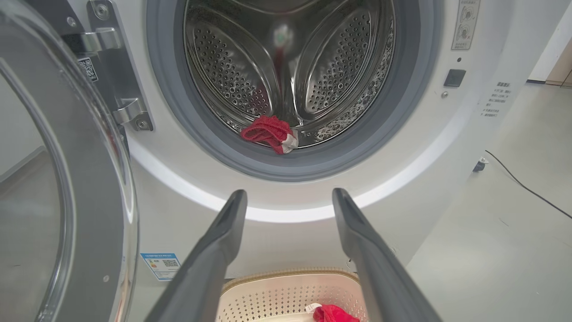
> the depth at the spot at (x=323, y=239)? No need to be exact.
Around 38 cm.
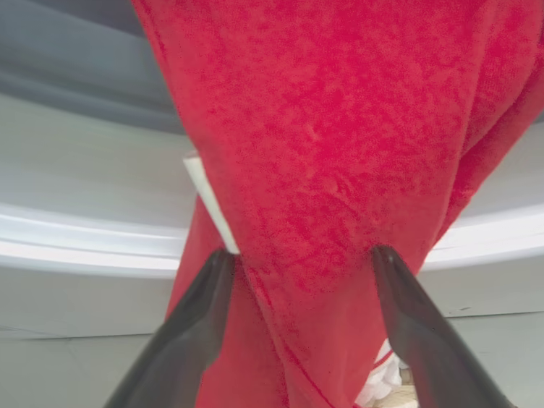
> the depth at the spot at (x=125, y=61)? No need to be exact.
Around 8 cm.
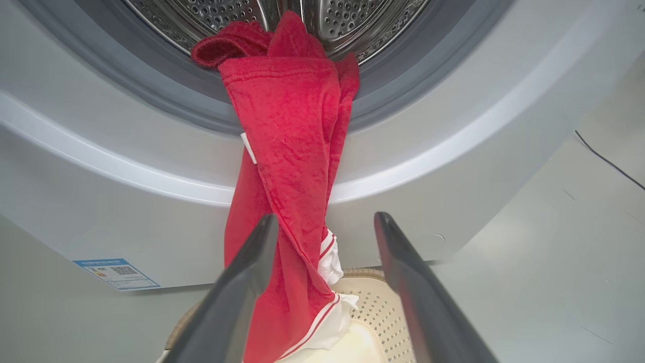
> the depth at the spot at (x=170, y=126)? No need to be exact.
Around 18 cm.
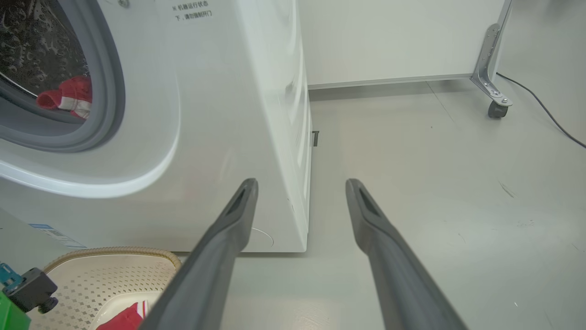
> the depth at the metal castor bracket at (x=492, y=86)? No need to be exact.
Around 66 cm.
